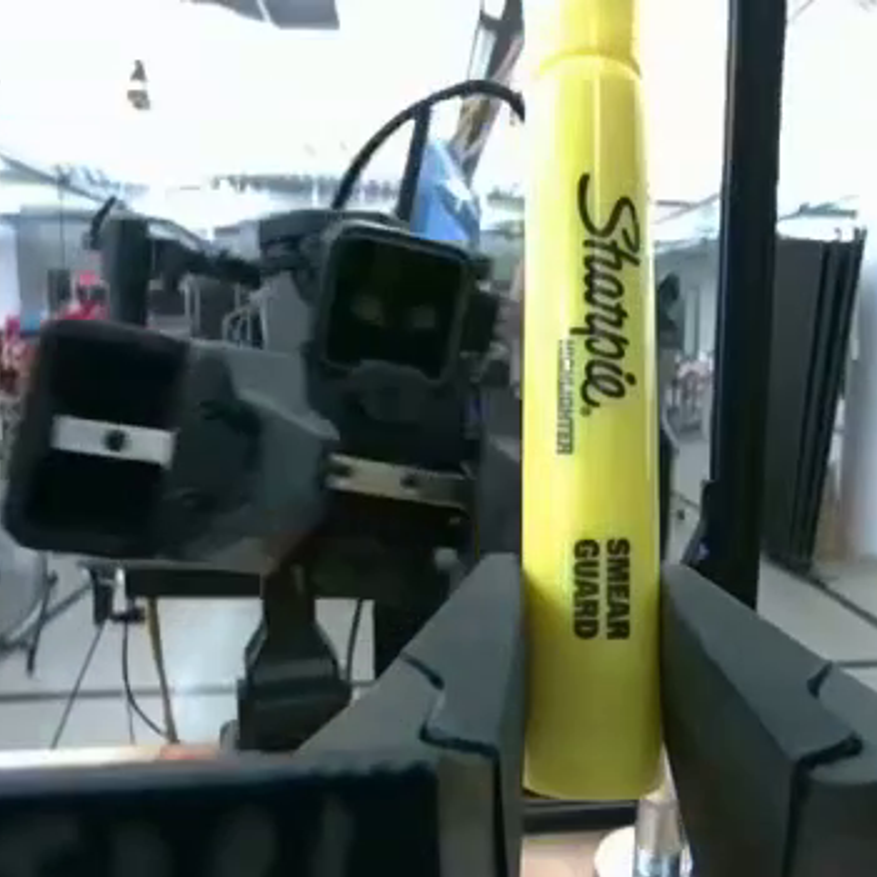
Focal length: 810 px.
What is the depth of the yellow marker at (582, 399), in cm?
10.1
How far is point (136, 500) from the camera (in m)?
0.22
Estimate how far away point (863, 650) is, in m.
3.09
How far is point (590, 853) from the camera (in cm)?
63.9
